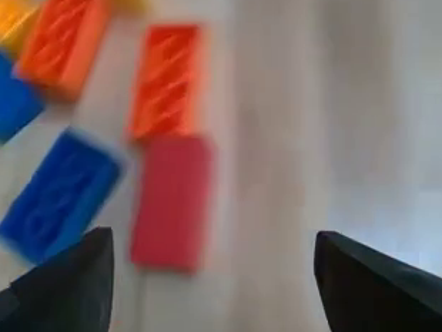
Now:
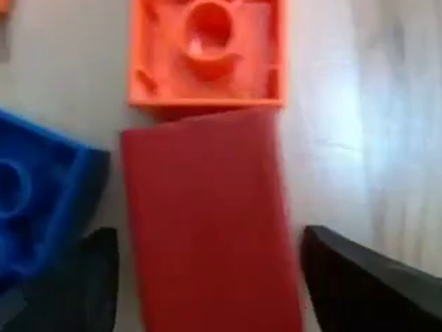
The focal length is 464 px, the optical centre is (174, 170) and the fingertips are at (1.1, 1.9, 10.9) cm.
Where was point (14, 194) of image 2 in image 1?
[76, 175]
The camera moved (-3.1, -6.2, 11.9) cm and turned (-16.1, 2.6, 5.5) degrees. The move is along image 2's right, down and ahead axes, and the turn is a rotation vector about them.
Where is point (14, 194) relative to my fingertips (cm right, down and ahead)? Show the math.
Match in image 1: (76, 175)
Lens distortion: small
Corrected for the turn = (76, 175) rotated by (16.1, -2.6, -5.5) degrees = (44, 52)
Shift in y = 52 − 194 = -142 px
Pixels from centre = 52 − 170 = -118 px
Depth = (focal length × move down − pixels from centre × move ahead) ÷ shift = (464 × (-6.2) − (-118) × 11.9) ÷ (-142) = (-2876.8 − (-1404.2)) ÷ (-142) = -1472.6 ÷ (-142) = 10.4 cm
Right of the camera = (x − centre x) × depth ÷ focal length = (14 − 174) × 10.4 ÷ 464 = -3.6 cm
Down from the camera = (y − centre y) × depth ÷ focal length = (194 − 170) × 10.4 ÷ 464 = 0.5 cm
Offset = (right, down, depth) − fingertips = (-3.6, 0.5, 10.4) − (1.1, 1.9, 10.9) = (-4.7, -1.4, -0.5) cm
If I closed now, would that point be between the fingertips? maybe
